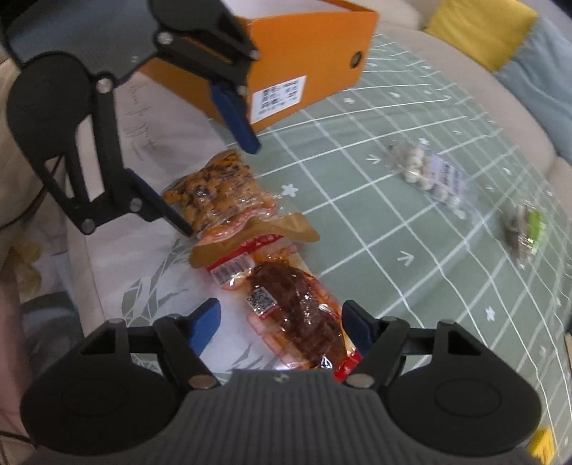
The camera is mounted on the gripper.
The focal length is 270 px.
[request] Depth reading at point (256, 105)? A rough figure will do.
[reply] about 212 millimeters
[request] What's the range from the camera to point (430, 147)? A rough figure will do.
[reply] about 273 millimeters
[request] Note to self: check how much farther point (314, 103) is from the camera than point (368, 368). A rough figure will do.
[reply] about 218 millimeters
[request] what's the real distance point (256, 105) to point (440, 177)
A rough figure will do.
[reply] about 186 millimeters
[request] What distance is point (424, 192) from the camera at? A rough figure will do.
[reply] about 233 millimeters
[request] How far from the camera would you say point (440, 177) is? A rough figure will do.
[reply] about 223 millimeters
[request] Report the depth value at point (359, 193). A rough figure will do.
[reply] about 220 millimeters
